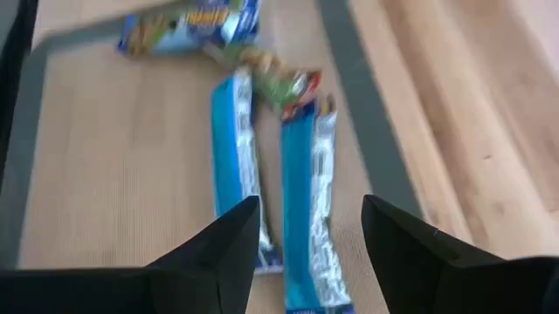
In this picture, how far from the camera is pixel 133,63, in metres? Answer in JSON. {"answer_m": 0.237}
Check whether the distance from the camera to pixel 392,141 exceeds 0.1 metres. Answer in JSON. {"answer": true}
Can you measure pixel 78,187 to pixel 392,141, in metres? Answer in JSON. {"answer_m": 0.225}
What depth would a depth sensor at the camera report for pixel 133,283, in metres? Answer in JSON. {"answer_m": 0.035}
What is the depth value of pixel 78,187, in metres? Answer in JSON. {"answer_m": 0.207}
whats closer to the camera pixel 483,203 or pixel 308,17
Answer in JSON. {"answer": "pixel 483,203"}
